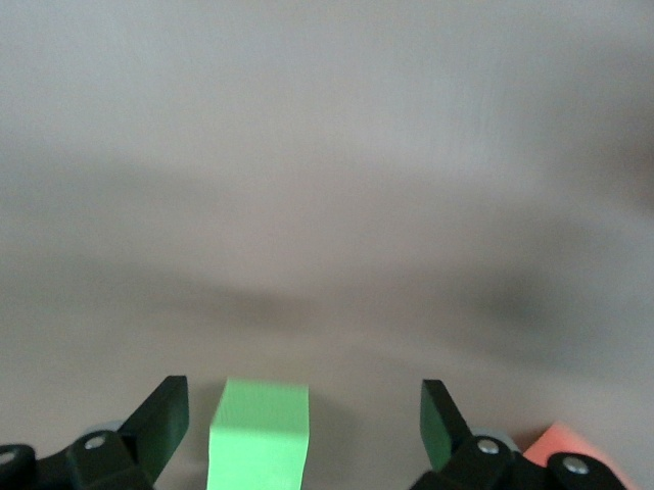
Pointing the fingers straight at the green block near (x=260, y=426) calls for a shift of 3.2cm left and 5.2cm down.
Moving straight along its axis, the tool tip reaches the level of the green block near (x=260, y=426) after 7.1cm.
